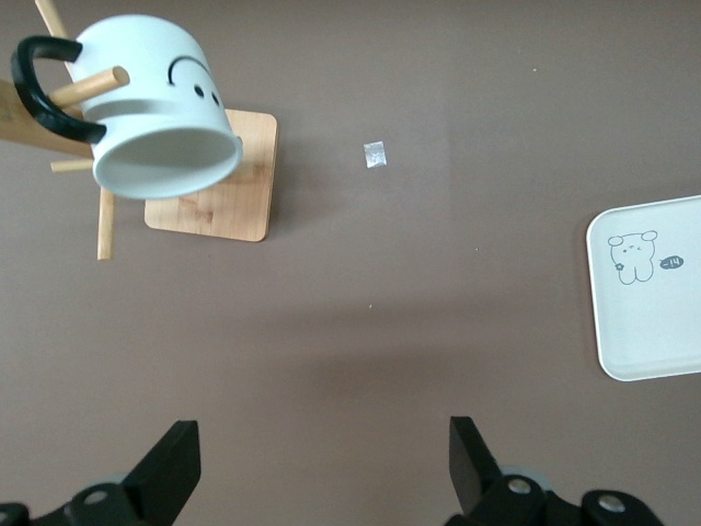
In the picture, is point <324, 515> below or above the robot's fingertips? Point <324, 515> appears below the robot's fingertips in the picture.
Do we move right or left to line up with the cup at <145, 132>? Measured against the claw, the cup at <145, 132> lies left.
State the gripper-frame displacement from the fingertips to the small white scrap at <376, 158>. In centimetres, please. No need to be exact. In the end effector's own frame, reaching the small white scrap at <376, 158> takes a move of 4 centimetres to the right, 17 centimetres up and 39 centimetres forward.
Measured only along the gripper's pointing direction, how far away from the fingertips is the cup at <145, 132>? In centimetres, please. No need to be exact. Measured along the approach axis, the fingertips are short of the cup at <145, 132> by 7 centimetres.
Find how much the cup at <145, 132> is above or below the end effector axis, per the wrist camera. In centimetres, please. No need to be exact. In the gripper's frame, the cup at <145, 132> sits relative to its pointing line, up or down, at 13 centimetres up.
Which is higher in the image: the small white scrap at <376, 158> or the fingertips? In the image, the small white scrap at <376, 158> appears higher than the fingertips.
